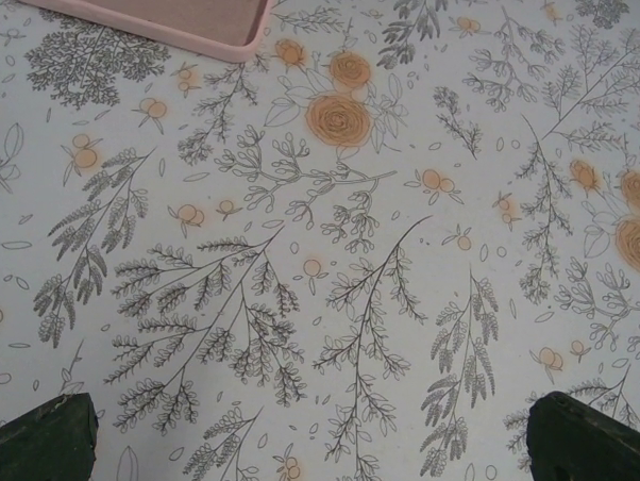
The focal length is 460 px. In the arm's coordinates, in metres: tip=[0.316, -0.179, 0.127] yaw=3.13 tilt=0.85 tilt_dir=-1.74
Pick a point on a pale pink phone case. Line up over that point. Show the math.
Pale pink phone case: pixel (214, 27)
Going straight down, the gripper lands at: (265, 434)
Offset right in the picture ≈ -0.039 m
Offset up in the picture ≈ 0.232 m
Picture right, in the arm's axes = (cos(yaw), sin(yaw)) = (cos(3.13), sin(3.13)) = (-1.000, 0.012)
Picture up, in the arm's axes = (-sin(yaw), cos(yaw)) = (-0.012, -1.000)
Move = offset right × picture right + offset up × picture up = -0.039 × (-1.000, 0.012) + 0.232 × (-0.012, -1.000) = (0.036, -0.232) m
New position = tip + move = (0.316, -0.179) + (0.036, -0.232) = (0.352, -0.411) m
Distance to move = √(0.036² + (-0.232)²) = 0.235 m
Lined up before the move (within 0.02 m)? 0.235 ≥ 0.02, so no
